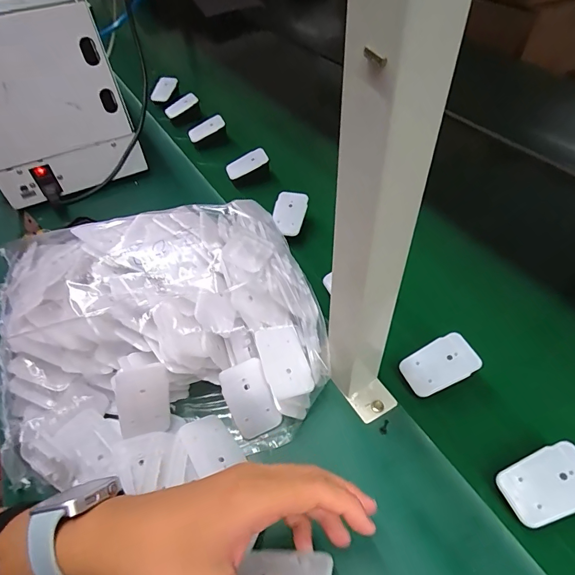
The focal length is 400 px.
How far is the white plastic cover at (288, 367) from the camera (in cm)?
36.8
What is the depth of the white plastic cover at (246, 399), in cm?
37.0
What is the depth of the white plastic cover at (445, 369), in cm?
38.3
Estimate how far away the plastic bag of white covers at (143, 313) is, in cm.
39.9
